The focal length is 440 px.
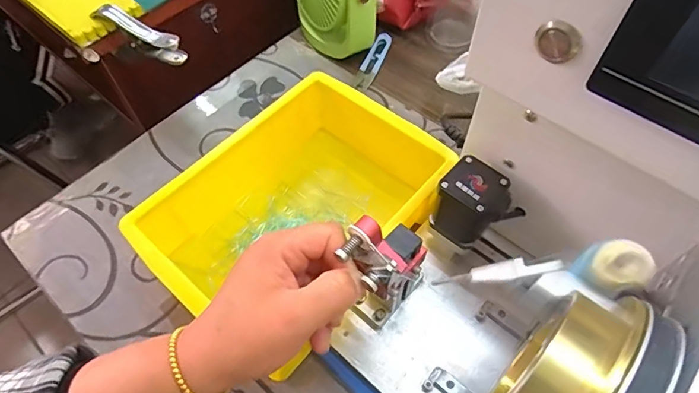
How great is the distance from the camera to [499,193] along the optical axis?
327 mm

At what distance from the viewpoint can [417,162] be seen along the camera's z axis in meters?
0.491

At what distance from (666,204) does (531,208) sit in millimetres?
98

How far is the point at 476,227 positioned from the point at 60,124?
1485 millimetres

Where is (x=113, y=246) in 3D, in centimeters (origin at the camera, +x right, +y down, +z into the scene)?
(-23.3, 4.9, 43.4)

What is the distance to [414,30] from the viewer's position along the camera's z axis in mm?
584

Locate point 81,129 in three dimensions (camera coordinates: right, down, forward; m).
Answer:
(-0.872, -0.217, 1.433)

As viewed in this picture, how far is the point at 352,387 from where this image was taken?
1.166ft

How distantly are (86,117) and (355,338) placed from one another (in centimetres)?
139.7

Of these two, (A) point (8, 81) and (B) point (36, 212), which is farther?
(A) point (8, 81)

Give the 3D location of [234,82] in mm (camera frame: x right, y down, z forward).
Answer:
(-145, -143, 555)

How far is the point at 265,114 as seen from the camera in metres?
0.423

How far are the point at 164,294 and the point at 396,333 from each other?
0.709 ft

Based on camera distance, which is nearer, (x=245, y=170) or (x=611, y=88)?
(x=611, y=88)

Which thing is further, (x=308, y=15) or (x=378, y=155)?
(x=308, y=15)

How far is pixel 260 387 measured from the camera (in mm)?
356

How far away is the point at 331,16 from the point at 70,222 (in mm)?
361

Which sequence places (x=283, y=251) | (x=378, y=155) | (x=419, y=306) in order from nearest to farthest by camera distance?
(x=283, y=251) < (x=419, y=306) < (x=378, y=155)

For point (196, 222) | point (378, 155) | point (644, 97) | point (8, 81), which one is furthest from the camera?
point (8, 81)

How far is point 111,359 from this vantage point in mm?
269

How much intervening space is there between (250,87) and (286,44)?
8.9cm

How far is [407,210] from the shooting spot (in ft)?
1.199

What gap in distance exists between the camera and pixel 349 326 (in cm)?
36.4
